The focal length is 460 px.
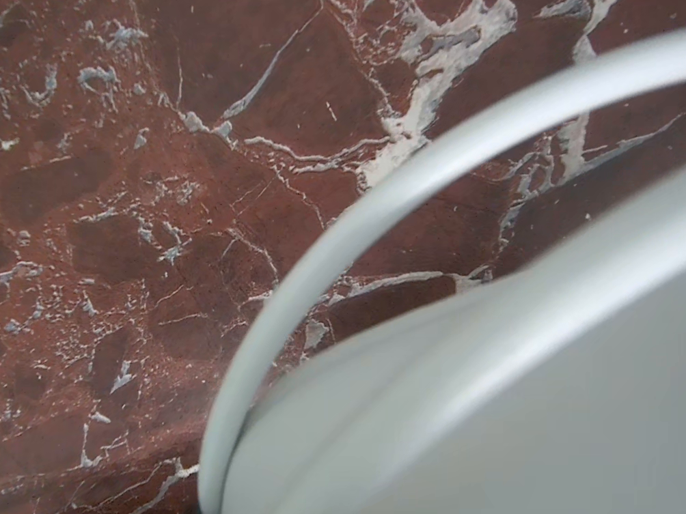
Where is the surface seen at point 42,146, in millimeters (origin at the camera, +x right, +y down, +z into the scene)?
(-131, -46, 177)

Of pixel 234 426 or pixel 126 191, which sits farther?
pixel 126 191

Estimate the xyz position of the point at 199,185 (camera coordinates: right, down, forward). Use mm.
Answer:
(-64, -30, 198)

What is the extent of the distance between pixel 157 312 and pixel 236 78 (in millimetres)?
105

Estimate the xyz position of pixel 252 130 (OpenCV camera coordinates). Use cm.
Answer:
(-4.1, -5.3, 20.1)

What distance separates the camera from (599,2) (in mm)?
236

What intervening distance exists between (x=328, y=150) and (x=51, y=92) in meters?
0.125

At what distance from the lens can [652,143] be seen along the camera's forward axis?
9.87 inches

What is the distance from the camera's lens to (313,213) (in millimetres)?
213

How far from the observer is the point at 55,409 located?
191 mm

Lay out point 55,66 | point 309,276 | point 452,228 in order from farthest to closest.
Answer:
1. point 452,228
2. point 55,66
3. point 309,276

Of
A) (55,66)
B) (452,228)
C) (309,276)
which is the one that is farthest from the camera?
(452,228)

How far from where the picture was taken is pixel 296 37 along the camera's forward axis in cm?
20.2

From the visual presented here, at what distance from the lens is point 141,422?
20.3 centimetres

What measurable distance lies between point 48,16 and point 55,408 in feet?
0.546

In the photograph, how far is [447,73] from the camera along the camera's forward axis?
0.222 m

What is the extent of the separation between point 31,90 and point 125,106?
42mm

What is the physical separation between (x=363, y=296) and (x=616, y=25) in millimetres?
153

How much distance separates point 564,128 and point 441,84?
0.059m

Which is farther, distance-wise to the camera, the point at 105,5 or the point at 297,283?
the point at 105,5

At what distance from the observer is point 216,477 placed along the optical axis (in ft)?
0.263

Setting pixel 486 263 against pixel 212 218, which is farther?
pixel 486 263

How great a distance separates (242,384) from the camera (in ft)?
0.261
